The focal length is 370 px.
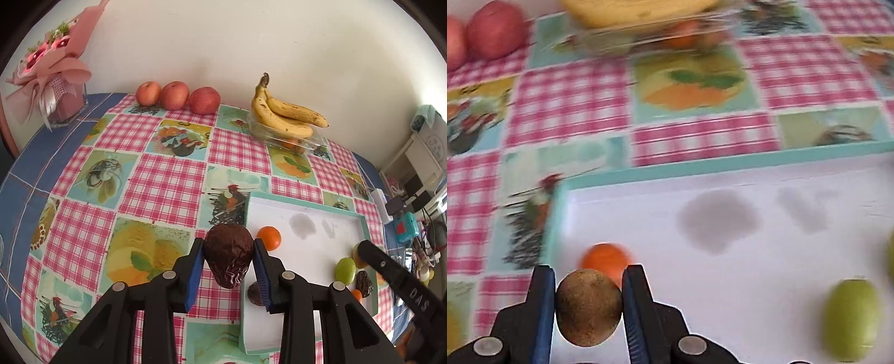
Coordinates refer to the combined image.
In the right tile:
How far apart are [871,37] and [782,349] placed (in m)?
0.376

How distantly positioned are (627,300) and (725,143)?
0.215 meters

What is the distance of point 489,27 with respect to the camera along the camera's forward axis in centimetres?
37.9

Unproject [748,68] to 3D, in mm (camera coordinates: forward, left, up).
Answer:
(354, -82, 111)

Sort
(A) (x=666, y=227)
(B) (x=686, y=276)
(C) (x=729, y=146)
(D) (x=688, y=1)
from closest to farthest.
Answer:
(B) (x=686, y=276) → (A) (x=666, y=227) → (C) (x=729, y=146) → (D) (x=688, y=1)

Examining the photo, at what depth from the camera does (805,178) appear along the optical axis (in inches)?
11.14

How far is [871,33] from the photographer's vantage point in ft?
1.287

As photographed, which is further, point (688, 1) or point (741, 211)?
point (688, 1)

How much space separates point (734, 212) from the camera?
0.271 m

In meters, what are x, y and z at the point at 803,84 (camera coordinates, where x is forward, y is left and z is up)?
(0.334, -0.132, 0.091)

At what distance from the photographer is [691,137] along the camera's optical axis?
31.0cm

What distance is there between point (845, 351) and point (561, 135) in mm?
283

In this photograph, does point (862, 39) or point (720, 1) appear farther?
point (862, 39)

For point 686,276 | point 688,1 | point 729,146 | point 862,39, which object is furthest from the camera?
point 862,39

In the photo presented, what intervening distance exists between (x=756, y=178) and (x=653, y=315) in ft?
0.669

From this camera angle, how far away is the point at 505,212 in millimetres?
287

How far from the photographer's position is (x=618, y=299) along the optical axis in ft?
0.394

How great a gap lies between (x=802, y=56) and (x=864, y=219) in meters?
0.190

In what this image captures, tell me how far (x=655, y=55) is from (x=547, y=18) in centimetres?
19.3

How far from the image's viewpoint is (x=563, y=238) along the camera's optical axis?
25.8 centimetres

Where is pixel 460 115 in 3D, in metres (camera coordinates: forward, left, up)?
(0.354, 0.228, 0.075)

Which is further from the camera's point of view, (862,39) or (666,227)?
(862,39)

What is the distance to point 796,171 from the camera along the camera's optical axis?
27.9cm
